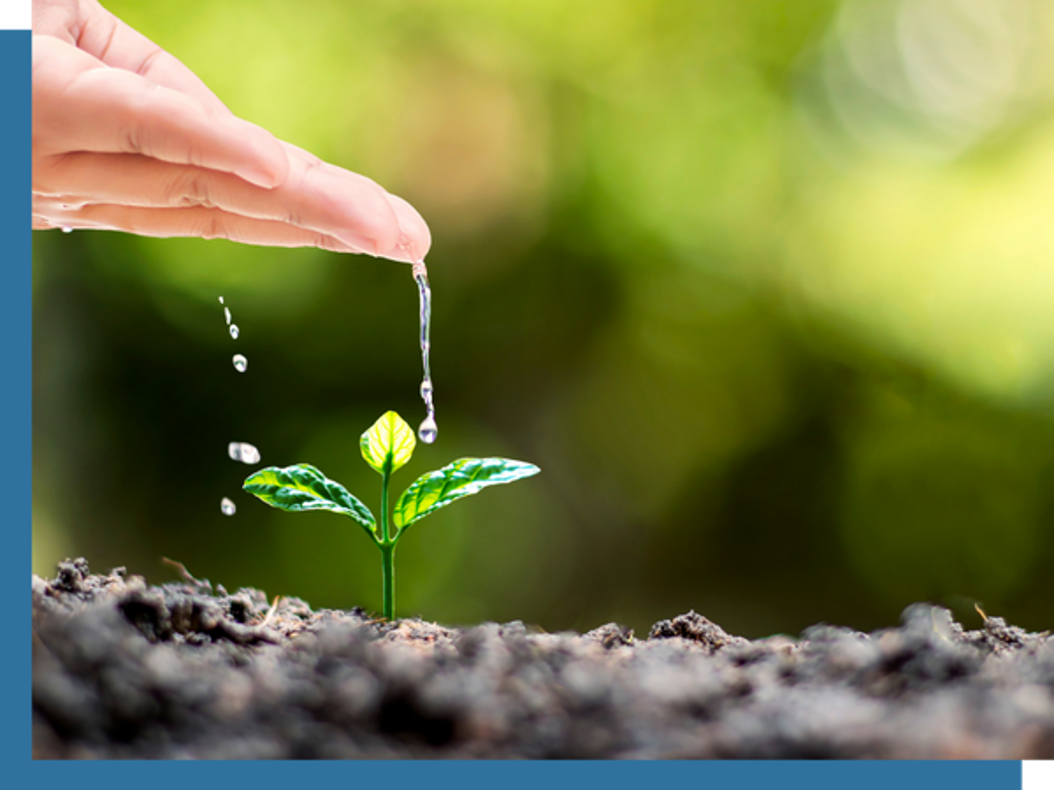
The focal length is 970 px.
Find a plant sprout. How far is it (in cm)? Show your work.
Position in the image: (383, 460)
Opposite edges: (250, 492), (538, 471)
Apparent size = √((538 − 250)² + (492 − 471)²) = 289 px
True size ≈ 7.1 cm
Depth = focal length × true size / apparent size = 970 × 7.1 / 289 = 23.8 cm
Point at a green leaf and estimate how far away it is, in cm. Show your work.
Position in the image: (455, 485)
Opposite edges: (392, 513), (533, 464)
Apparent size = √((533 − 392)² + (513 − 464)²) = 149 px
True size ≈ 3.7 cm
Depth = focal length × true size / apparent size = 970 × 3.7 / 149 = 24.1 cm
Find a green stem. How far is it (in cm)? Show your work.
Position in the image: (387, 552)
Opposite edges: (385, 464), (389, 618)
Apparent size = √((389 − 385)² + (618 − 464)²) = 154 px
True size ≈ 3.8 cm
Depth = focal length × true size / apparent size = 970 × 3.8 / 154 = 23.9 cm
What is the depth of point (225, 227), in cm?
23.5
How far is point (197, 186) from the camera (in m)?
0.205
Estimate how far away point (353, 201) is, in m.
0.208
